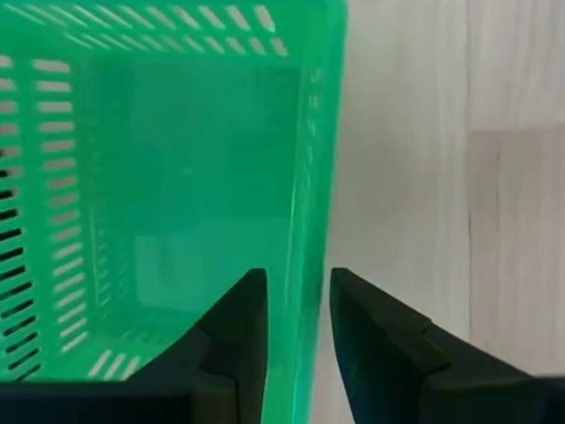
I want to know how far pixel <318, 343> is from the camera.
17.6 centimetres
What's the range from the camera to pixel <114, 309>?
18.5 centimetres
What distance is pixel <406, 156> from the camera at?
15.0 centimetres
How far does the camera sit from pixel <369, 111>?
14.9 centimetres
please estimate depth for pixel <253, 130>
15.7 centimetres
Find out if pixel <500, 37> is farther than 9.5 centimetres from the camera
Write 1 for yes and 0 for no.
1
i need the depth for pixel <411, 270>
16.0 centimetres
